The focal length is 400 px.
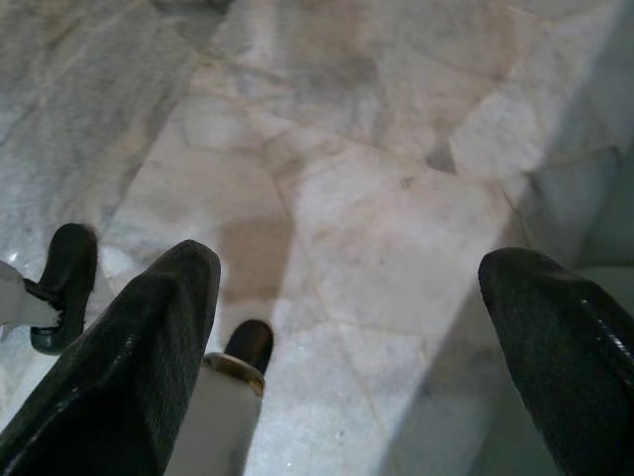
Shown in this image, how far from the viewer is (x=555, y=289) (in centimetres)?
7.4

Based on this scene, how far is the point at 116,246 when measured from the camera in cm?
64.1

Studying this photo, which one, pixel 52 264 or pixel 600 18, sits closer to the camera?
pixel 52 264

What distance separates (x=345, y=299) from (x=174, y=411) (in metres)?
0.59

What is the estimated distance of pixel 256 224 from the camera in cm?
66.2

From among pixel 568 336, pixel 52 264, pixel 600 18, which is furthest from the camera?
pixel 600 18

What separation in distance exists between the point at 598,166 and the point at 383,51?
447mm

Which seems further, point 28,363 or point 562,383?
point 28,363

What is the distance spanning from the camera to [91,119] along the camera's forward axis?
65.2 cm

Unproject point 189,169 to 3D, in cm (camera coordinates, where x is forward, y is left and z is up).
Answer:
(65.9, 20.8, 10.9)

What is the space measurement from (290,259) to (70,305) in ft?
1.09

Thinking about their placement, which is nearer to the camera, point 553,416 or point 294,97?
point 553,416

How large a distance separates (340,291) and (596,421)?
1.973ft

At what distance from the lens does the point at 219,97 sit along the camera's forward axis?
0.67 meters

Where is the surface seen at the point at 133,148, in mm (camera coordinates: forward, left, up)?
(654, 298, 142)

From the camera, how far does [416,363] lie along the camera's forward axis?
0.66 m

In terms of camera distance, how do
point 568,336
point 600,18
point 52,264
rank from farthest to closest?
point 600,18
point 52,264
point 568,336

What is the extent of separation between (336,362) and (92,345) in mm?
615

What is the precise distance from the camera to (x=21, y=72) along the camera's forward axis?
0.65 metres

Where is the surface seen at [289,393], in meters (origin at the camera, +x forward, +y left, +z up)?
(0.630, 0.042, -0.245)

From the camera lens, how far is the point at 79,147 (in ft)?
2.12

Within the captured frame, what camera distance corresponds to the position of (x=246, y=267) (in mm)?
656

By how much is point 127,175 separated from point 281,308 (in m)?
0.33
